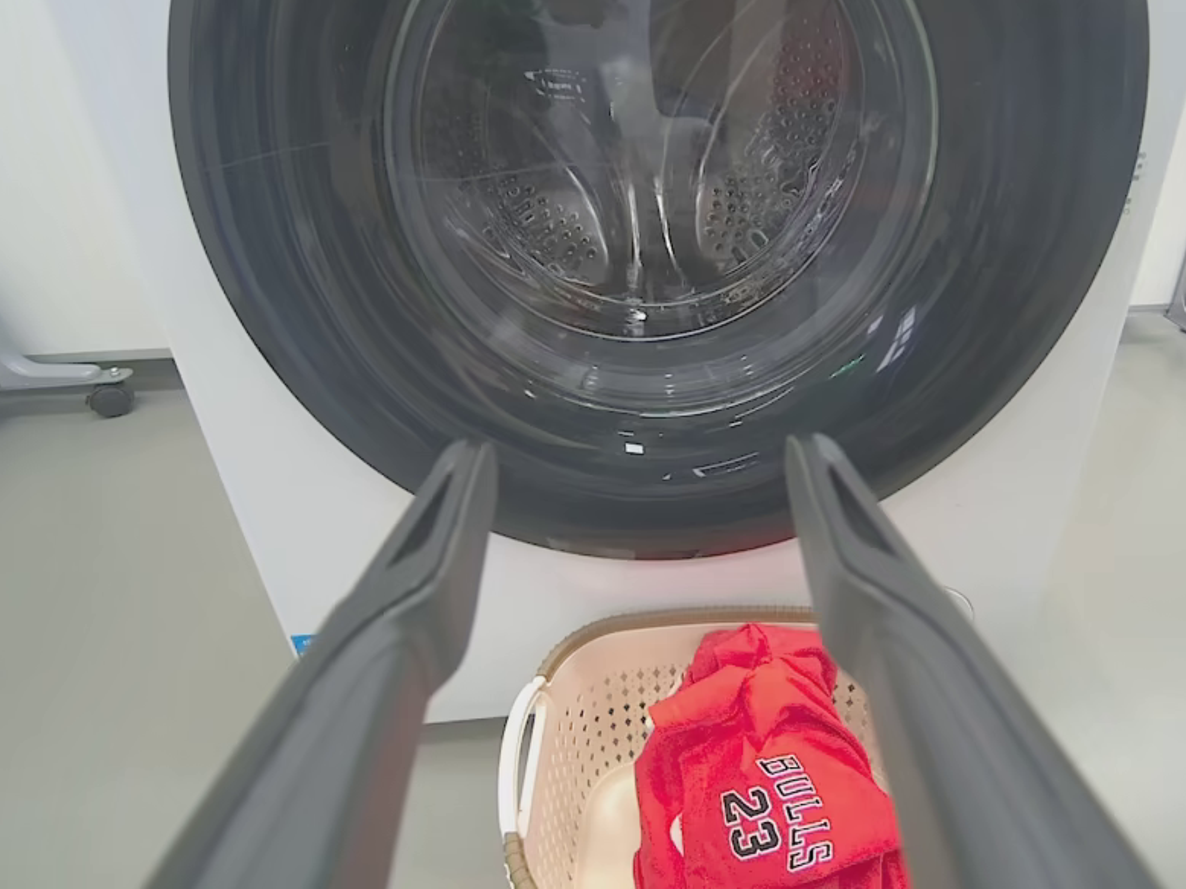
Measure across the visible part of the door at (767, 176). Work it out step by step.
Real size ≈ 46.4 cm
Edge pixels: (183, 176), (1128, 176)
Size in the image = 1128 - 183 = 945 px
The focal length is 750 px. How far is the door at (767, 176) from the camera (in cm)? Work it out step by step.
Distance from the camera = focal length × real size / size in the image = 750 × 46.4 / 945 = 36.8 cm
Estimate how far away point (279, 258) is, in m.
0.385
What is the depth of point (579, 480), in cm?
44.3
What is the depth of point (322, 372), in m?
0.423
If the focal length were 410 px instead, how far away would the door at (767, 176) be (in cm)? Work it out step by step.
Distance from the camera = focal length × real size / size in the image = 410 × 46.4 / 945 = 20.1 cm
